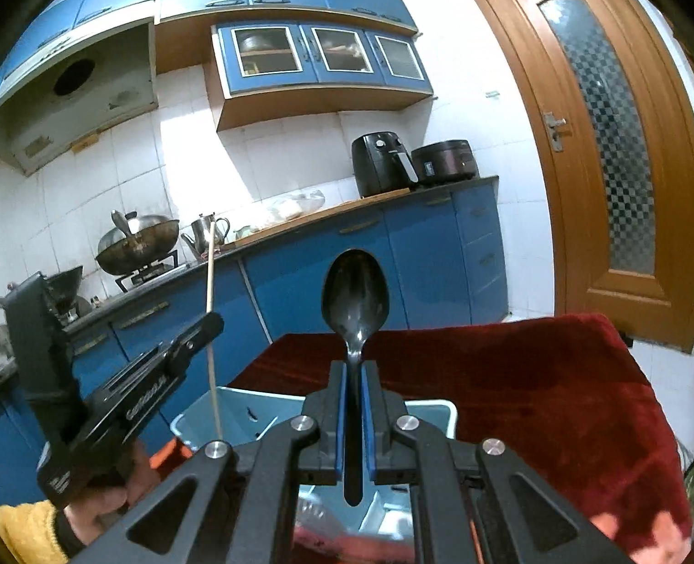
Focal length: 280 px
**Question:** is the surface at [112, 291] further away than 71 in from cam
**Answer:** Nope.

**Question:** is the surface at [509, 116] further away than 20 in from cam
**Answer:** Yep.

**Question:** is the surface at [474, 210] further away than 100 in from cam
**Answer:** Nope.

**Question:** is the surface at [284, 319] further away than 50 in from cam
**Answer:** Nope.

